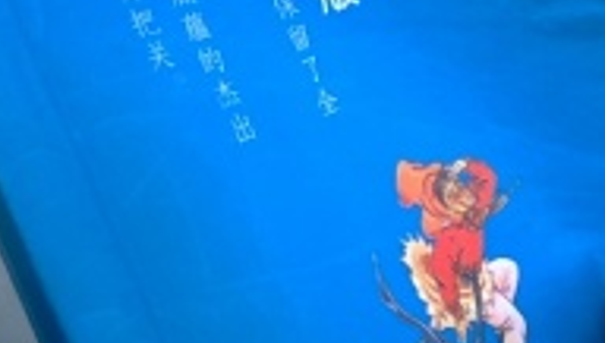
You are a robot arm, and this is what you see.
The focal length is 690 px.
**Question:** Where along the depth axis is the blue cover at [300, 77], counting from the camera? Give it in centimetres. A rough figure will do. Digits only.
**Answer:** 7

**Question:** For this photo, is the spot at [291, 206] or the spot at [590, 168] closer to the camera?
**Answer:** spot at [291, 206]

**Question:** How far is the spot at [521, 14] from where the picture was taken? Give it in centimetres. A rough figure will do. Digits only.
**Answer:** 9

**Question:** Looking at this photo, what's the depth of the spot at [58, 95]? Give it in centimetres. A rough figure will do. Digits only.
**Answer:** 6

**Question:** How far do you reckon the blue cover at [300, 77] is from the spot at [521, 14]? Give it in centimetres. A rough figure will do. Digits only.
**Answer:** 3

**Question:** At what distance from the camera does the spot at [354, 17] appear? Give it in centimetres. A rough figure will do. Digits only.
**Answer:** 8

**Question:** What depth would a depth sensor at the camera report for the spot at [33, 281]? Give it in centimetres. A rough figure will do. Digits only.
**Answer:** 5

